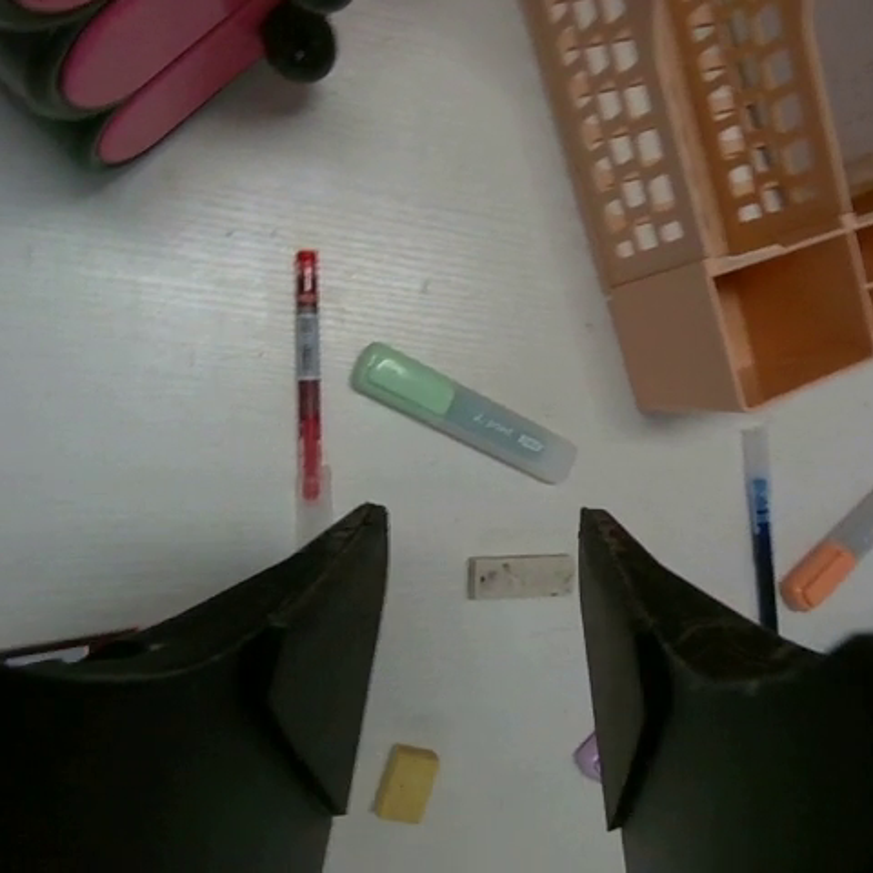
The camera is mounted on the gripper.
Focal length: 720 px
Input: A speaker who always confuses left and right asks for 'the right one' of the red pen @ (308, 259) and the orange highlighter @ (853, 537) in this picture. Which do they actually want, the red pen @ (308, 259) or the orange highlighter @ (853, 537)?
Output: the red pen
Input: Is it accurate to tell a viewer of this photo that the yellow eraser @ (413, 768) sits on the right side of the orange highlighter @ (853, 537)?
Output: no
